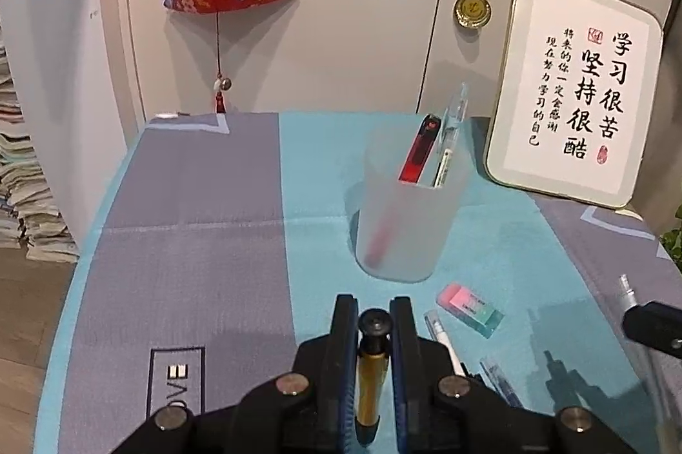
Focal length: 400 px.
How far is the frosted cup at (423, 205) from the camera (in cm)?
26.2
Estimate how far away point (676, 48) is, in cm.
68.1
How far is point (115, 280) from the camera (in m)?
0.252
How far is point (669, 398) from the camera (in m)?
0.228
